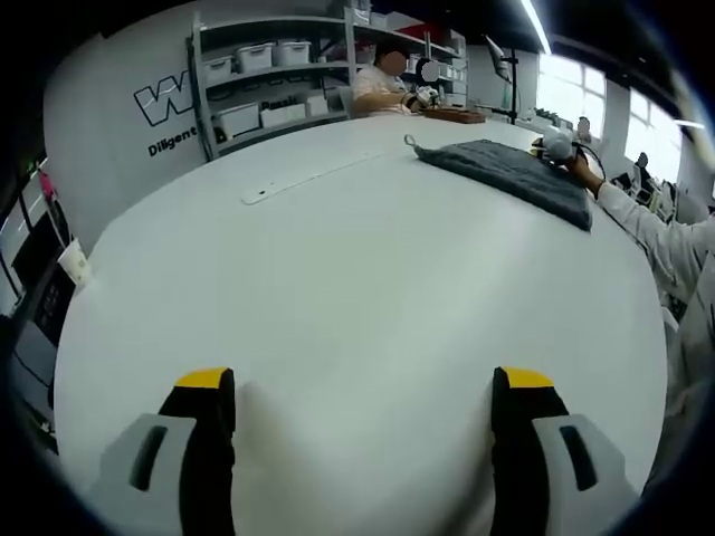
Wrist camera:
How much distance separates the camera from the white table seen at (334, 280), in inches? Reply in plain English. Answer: In camera coordinates, the white table seen at (334, 280) has a depth of 7.3 inches.
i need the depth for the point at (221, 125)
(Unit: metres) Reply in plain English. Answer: The distance between the lens and the point at (221, 125) is 1.529 metres.
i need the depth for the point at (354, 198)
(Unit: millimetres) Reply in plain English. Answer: From the viewpoint of this photo, the point at (354, 198) is 296 millimetres away.
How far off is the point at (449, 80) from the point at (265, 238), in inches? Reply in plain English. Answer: The direct distance between the point at (265, 238) and the point at (449, 80) works out to 190.7 inches.
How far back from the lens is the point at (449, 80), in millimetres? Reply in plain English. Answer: Along the camera's viewing axis, the point at (449, 80) is 3151 millimetres out.
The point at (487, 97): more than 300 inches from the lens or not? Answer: No
